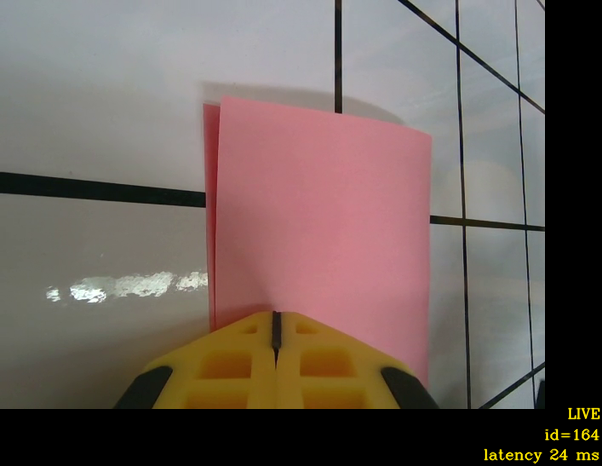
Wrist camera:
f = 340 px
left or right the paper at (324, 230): Right
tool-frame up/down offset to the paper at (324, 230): 1.8 centimetres up
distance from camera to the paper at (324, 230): 10.7 centimetres
